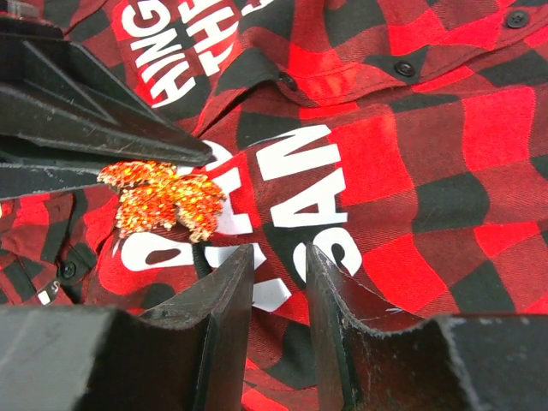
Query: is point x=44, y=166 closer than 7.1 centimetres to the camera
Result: No.
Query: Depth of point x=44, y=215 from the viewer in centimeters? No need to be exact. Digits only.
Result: 29
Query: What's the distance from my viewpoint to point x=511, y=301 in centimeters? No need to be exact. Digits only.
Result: 19
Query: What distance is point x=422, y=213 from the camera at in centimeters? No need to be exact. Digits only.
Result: 18
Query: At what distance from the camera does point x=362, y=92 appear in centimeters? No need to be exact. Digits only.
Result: 20
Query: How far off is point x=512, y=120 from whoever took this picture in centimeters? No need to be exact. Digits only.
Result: 18
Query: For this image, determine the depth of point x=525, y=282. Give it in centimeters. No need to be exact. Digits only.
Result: 19
